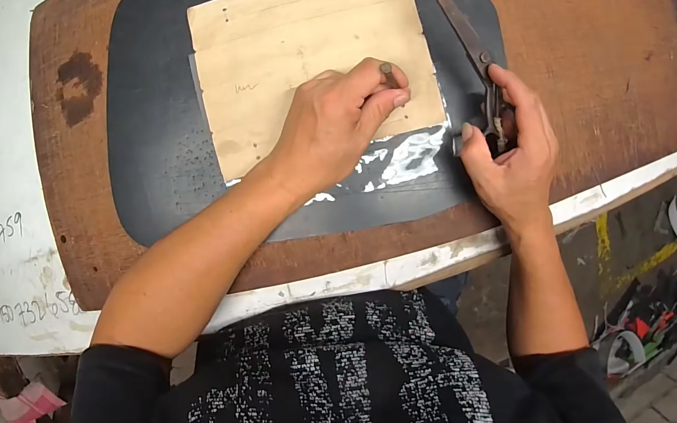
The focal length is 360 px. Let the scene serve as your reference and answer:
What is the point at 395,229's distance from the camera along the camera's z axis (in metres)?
0.35

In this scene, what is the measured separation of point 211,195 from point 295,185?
105mm

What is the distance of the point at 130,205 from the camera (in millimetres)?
330

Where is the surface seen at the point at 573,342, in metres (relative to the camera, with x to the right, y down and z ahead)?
(0.246, 0.149, 0.312)

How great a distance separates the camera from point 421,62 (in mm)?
307

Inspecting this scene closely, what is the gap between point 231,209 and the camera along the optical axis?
0.923 ft

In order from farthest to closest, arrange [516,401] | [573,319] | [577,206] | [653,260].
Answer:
[653,260] > [577,206] > [573,319] > [516,401]

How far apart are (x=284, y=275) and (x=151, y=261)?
0.13 meters

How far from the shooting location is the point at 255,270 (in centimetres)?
34.8

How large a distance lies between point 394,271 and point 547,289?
16.0 centimetres

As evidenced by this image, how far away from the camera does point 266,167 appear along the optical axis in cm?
28.9

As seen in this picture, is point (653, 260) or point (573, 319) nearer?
point (573, 319)

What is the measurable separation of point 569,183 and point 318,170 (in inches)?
10.90

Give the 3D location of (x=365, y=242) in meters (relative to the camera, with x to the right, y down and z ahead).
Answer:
(0.026, 0.030, 0.349)

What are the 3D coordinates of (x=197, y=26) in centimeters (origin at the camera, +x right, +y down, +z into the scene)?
(-13.9, -17.2, 29.6)

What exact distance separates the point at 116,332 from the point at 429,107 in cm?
34.6

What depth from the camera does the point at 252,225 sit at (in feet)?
0.92

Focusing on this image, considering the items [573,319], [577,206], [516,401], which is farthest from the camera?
[577,206]

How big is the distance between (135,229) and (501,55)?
41.6cm

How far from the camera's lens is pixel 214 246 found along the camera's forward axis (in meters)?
0.28

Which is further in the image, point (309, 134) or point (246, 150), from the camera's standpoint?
point (246, 150)

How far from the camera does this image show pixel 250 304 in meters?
0.38
